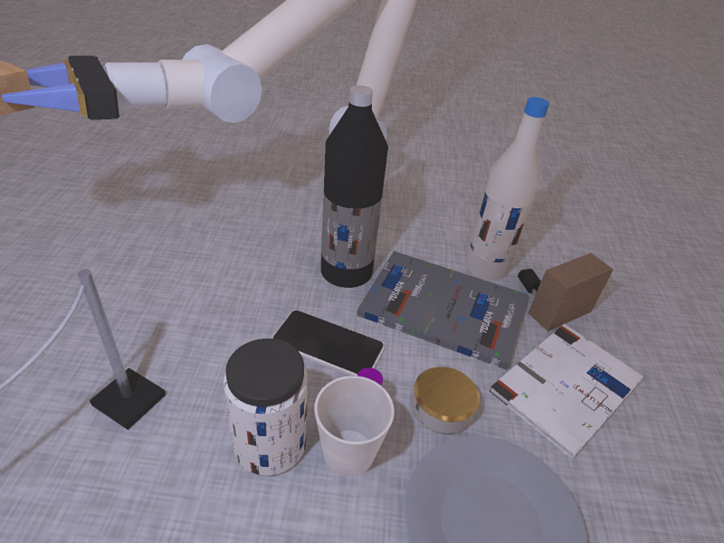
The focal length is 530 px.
Between the box at (x=569, y=290) and the book at (x=446, y=309), the distance is 181mm.
The offset in depth of the plug at (x=529, y=281) relative to the spot at (x=300, y=452) is 262mm.
The book at (x=446, y=309) has a depth from the camera of 816mm.
The distance from the camera to the bottle at (x=508, y=199) is 792mm.
The depth of the box at (x=569, y=290) is 763mm.
